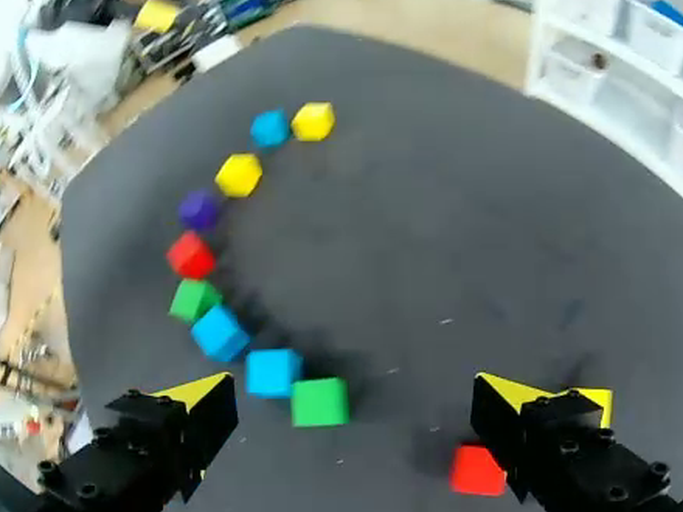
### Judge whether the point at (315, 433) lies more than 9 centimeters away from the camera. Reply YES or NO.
YES

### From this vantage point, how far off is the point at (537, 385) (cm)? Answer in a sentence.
The point at (537, 385) sits 19.3 centimeters from the camera.

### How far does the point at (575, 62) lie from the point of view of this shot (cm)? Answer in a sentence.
The range from the camera to the point at (575, 62) is 96.8 centimeters.

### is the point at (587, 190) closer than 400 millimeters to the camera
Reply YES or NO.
YES

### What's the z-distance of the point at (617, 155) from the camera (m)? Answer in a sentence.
The range from the camera to the point at (617, 155) is 0.276 meters.

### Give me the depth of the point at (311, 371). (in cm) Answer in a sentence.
From where the picture was taken, the point at (311, 371) is about 23.6 centimeters away.

